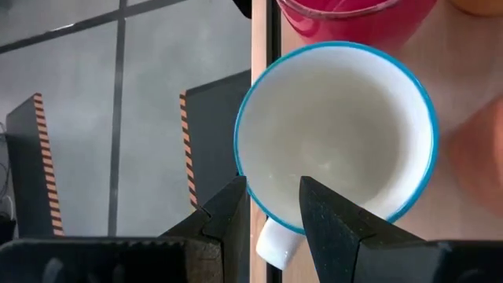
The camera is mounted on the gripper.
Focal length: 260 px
Prompt: Advance the TCP 2.4in along its approach direction: would it remain short of the red mug at 376,23?
Response: no

Prompt: Can you see if the red mug at 376,23 is left of the fingertips?
Response: no

